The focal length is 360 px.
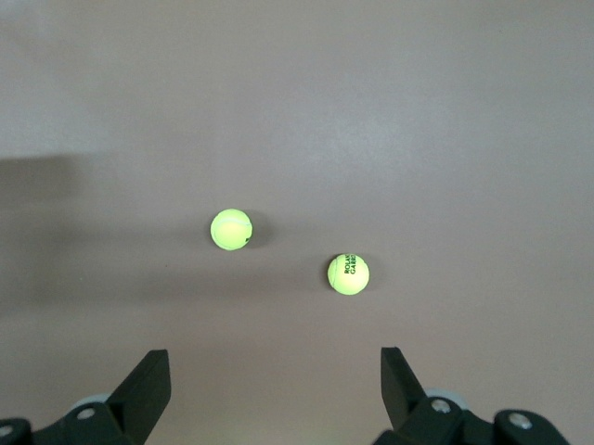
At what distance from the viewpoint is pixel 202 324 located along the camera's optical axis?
2.154 feet

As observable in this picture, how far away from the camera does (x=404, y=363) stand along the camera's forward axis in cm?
13.2

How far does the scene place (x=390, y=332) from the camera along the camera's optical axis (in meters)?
0.657

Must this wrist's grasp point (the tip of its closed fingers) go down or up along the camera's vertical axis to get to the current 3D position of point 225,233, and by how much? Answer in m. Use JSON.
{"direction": "up", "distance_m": 0.045}

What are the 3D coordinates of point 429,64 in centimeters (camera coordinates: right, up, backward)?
(21.6, 26.5, -59.2)

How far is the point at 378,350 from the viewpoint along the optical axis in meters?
0.662

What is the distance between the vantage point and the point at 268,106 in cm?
60.3

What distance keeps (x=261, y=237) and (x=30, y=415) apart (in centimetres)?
56.5

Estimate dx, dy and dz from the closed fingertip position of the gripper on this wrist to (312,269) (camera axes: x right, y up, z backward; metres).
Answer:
(0.034, -0.021, -0.478)

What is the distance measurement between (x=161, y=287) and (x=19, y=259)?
0.853 feet

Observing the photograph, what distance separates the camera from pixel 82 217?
63.0cm

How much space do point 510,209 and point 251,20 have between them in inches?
21.53

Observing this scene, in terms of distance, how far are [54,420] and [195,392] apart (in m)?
0.280

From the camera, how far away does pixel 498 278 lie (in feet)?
2.103

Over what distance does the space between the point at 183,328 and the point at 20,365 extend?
0.318m

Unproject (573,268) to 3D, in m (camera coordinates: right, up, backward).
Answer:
(0.490, -0.080, -0.637)

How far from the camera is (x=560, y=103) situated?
0.599 meters

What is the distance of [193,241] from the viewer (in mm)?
636

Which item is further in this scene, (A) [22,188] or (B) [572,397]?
(B) [572,397]

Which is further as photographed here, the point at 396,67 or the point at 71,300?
the point at 71,300

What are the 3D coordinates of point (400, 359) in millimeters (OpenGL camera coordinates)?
(39, -52, -137)

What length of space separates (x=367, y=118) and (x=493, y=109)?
0.214 meters

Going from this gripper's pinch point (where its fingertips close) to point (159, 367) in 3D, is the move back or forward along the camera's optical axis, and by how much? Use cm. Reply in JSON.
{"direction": "back", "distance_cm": 2.0}

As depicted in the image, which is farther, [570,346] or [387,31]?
[570,346]

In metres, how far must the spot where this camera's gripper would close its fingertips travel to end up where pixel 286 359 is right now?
0.537
